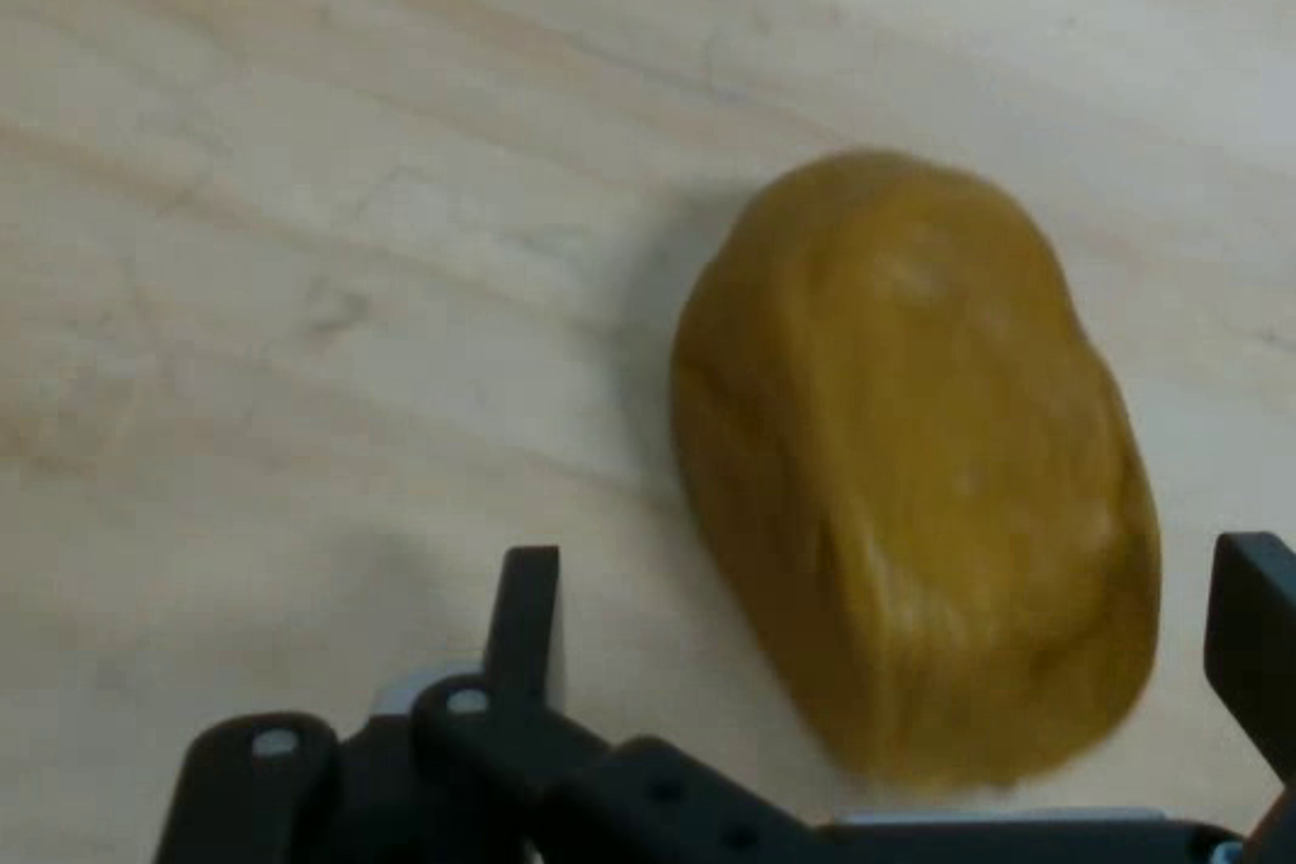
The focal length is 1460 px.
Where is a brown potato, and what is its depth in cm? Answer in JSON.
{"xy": [913, 498], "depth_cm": 19.2}
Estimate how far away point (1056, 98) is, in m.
0.274
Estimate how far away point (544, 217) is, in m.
0.242
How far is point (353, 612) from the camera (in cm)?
21.3
